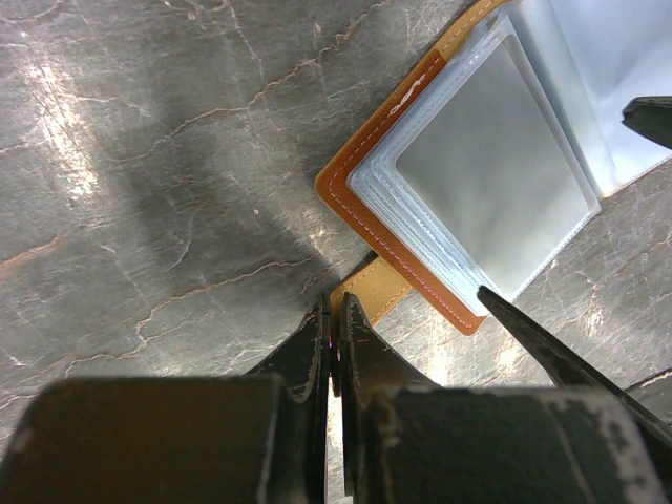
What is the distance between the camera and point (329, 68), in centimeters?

It's roughly 11.9 centimeters from the lens.

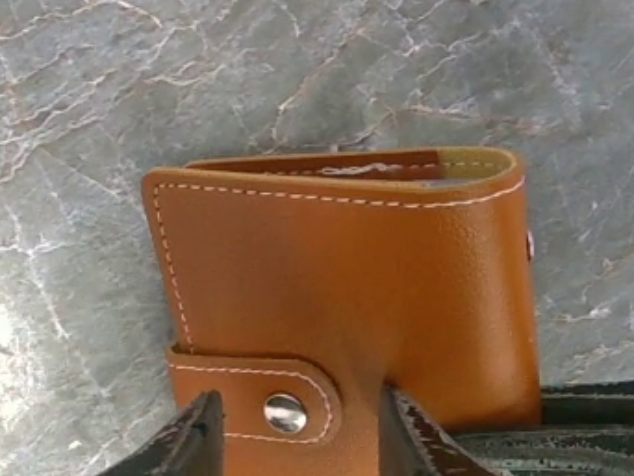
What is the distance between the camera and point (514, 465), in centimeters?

It's roughly 13.3 centimeters from the lens.

